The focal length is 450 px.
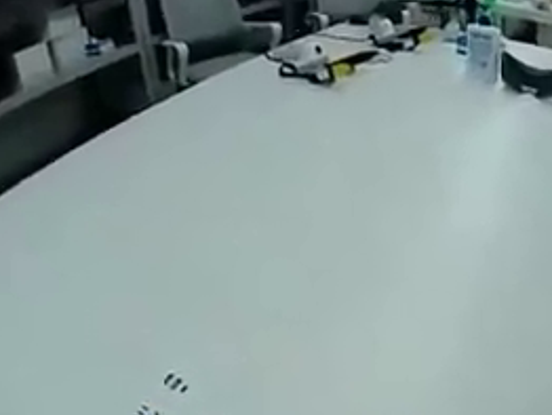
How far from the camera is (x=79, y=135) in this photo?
2460 mm

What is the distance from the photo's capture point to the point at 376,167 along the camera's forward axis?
66.1cm

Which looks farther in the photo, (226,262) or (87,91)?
(87,91)

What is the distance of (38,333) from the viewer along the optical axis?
42.7cm

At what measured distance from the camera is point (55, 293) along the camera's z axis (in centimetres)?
48.4

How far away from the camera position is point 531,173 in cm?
61.3

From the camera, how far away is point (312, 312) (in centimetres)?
42.6

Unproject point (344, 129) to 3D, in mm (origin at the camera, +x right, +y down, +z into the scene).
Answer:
(123, -142, 792)

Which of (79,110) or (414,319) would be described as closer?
(414,319)

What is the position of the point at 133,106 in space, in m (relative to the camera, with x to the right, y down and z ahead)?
(-0.824, -0.601, 2.462)

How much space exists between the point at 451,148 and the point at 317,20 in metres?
2.11

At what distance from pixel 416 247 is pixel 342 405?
22.4 centimetres

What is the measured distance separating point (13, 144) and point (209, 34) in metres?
1.24

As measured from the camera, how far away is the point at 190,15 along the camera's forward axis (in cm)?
226.7

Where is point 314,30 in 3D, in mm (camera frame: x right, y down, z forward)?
(234, -1075, 2540)

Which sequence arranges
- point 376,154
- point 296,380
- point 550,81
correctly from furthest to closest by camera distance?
point 550,81 > point 376,154 > point 296,380

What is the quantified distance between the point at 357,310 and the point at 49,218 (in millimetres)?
498

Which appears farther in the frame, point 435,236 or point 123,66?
point 123,66

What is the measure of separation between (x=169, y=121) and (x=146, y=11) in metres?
1.68

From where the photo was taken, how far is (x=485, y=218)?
528 mm

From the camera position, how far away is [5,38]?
1873 mm

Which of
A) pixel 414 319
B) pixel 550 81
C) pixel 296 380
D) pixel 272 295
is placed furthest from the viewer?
pixel 550 81

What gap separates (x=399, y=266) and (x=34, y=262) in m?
0.47
